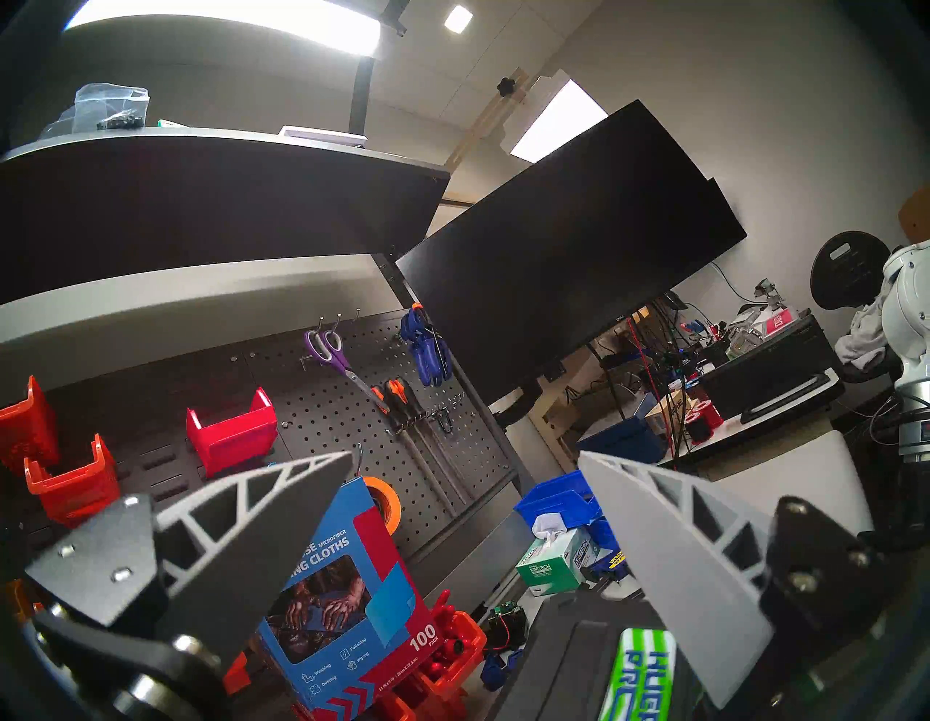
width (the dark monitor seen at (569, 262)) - 0.34 m.
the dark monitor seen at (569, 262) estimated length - 0.60 m.
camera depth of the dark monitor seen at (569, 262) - 0.66 m.
